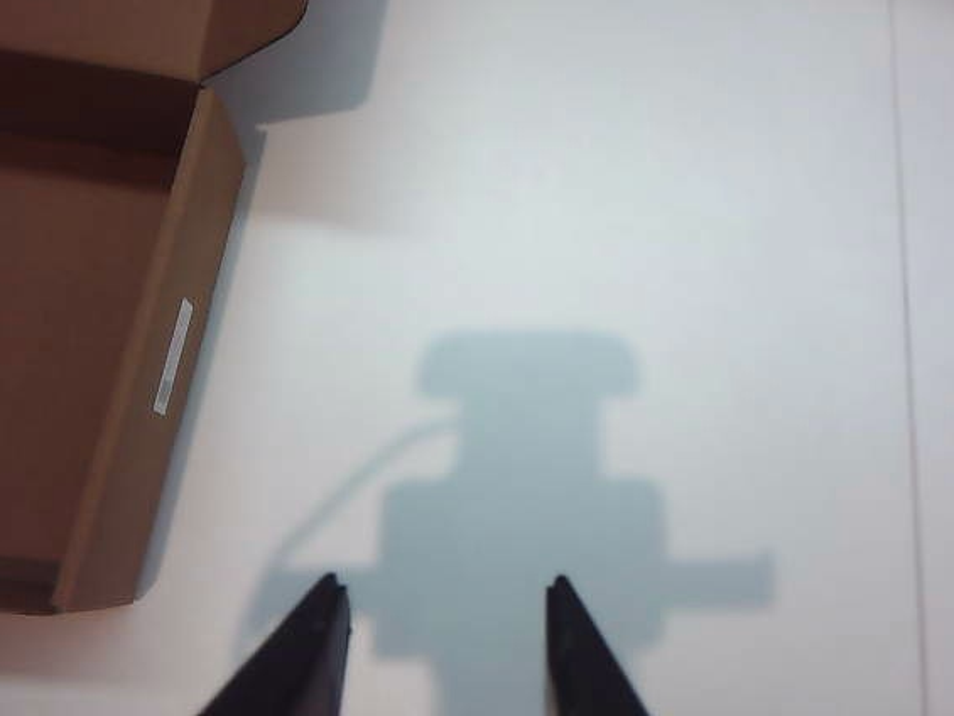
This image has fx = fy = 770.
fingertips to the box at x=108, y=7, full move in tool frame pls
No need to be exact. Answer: 153 millimetres left; 26 millimetres up; 244 millimetres forward
